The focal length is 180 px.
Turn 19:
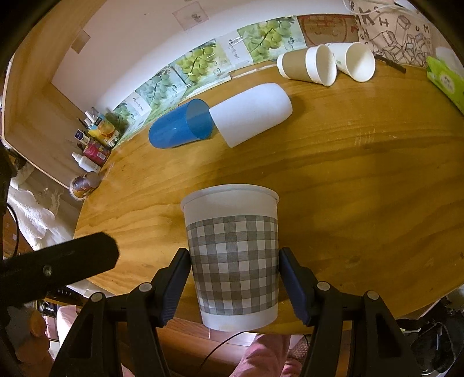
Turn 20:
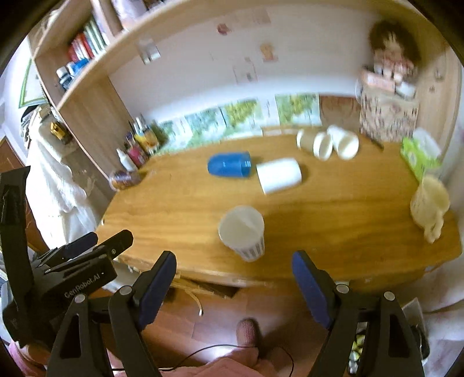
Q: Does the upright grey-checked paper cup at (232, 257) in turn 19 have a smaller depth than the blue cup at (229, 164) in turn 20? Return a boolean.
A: True
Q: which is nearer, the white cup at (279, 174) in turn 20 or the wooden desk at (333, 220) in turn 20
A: The wooden desk.
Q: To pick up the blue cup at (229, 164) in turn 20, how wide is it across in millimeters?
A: Roughly 65 millimetres.
